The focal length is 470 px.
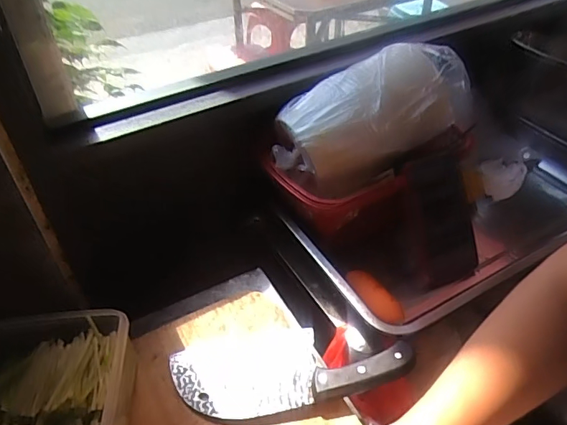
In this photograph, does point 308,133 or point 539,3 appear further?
point 539,3

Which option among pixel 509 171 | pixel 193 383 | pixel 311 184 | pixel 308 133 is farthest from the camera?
pixel 509 171

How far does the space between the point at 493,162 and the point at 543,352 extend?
499 millimetres

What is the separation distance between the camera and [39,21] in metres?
0.489

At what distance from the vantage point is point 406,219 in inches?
27.26

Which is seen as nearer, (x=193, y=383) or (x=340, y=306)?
(x=193, y=383)

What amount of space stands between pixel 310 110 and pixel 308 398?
319 millimetres

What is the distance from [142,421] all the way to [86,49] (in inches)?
26.75

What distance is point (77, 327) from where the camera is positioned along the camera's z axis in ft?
1.547

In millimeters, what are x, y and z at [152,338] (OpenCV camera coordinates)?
(-147, 142, 527)

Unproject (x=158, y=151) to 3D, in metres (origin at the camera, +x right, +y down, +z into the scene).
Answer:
(-0.149, -0.072, 0.558)

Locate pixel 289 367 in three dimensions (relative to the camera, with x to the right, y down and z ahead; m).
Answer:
(0.006, 0.162, 0.487)

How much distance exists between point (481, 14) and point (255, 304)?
607 millimetres

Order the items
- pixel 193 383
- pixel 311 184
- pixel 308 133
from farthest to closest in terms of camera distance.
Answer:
pixel 311 184 → pixel 308 133 → pixel 193 383

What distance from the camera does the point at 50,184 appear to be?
511 mm

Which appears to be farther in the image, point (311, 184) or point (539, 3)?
point (539, 3)

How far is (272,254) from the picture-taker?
0.638m

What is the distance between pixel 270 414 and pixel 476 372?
0.199 metres

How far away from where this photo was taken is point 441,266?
741 mm

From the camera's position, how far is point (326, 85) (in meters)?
0.580

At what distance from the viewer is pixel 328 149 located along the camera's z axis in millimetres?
554

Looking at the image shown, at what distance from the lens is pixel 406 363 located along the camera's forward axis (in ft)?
1.551

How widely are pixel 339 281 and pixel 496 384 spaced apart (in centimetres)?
22.7
